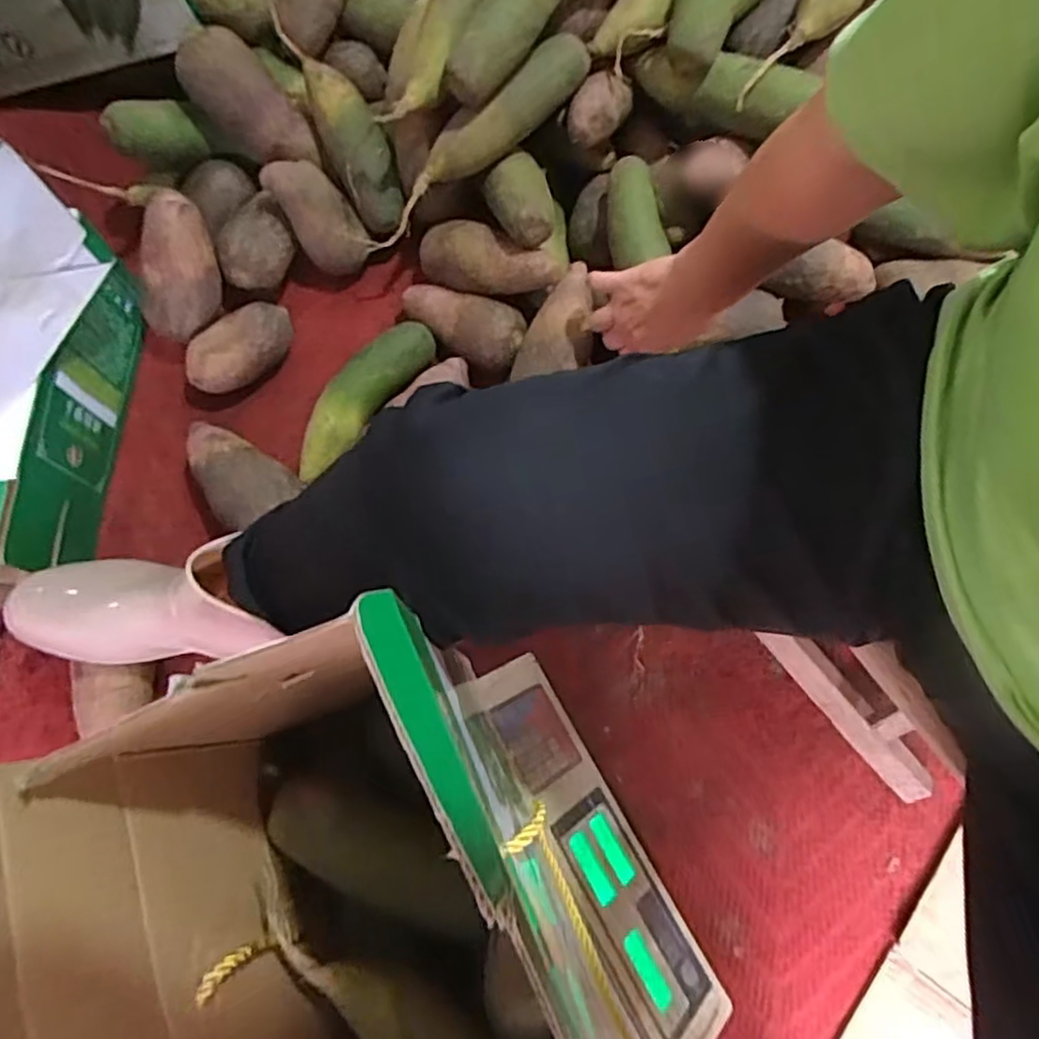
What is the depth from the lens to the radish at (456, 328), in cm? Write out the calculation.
Edges: (407, 288), (506, 376)
Real span across the view ≈ 13.6 cm
Apparent span = √((506 − 407)² + (376 − 288)²) = 132 px
Focal length ≈ 690 px
Depth = focal length × real span / apparent span = 690 × 13.6 / 132 = 71.1 cm
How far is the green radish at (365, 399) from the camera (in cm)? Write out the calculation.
Edges: (433, 334), (298, 475)
Real span across the view ≈ 19.8 cm
Apparent span = √((433 − 298)² + (475 − 334)²) = 195 px
Depth = focal length × real span / apparent span = 690 × 19.8 / 195 = 70.1 cm
